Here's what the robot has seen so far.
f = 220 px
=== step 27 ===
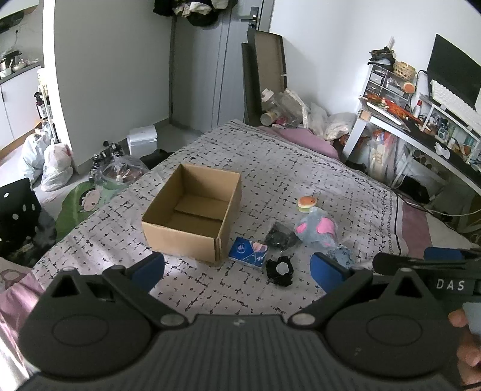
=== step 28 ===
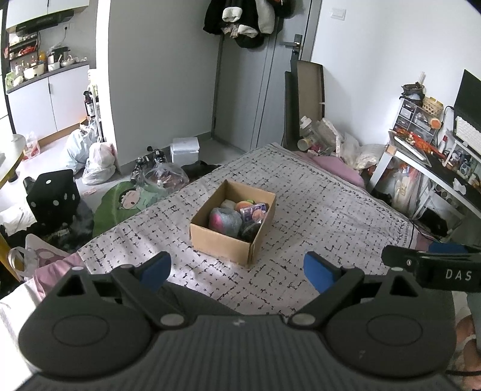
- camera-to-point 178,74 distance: 133.0 cm
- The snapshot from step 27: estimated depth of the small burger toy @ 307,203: 52.9 cm
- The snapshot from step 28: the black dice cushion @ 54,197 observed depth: 87.3 cm
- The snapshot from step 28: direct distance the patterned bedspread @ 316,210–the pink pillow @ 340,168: 33.3 cm
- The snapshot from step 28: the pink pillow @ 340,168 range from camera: 88.7 cm
